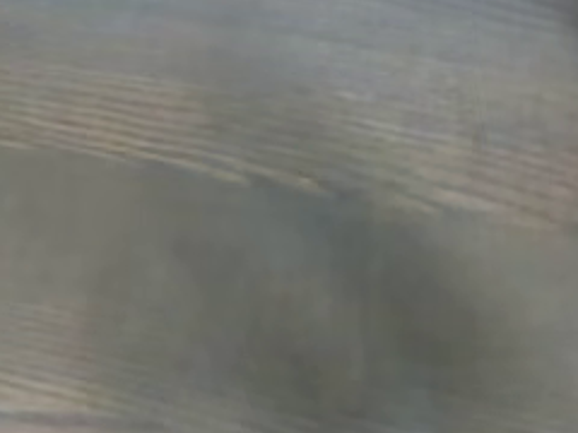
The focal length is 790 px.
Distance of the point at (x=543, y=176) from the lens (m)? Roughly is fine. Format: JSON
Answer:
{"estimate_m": 0.56}
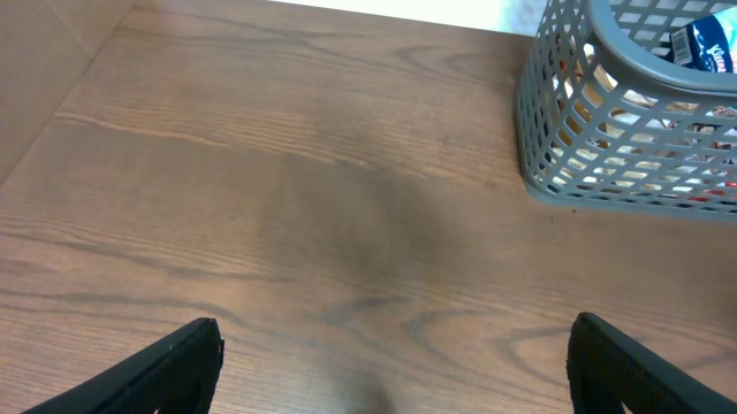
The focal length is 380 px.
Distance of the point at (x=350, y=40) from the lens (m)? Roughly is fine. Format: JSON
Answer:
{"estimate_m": 0.68}
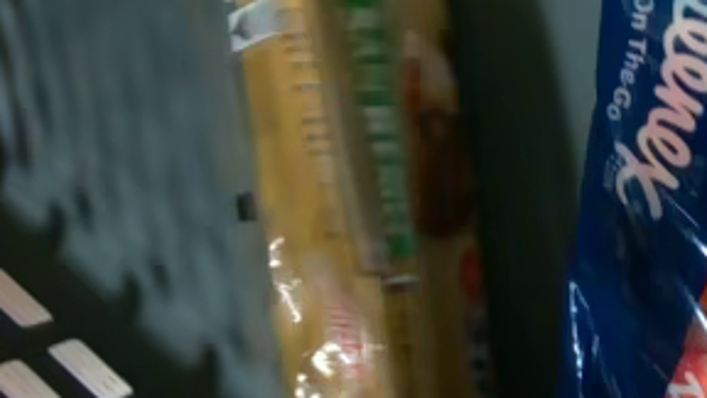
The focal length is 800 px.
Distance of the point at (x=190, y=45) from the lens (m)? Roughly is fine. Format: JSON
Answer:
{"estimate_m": 0.28}
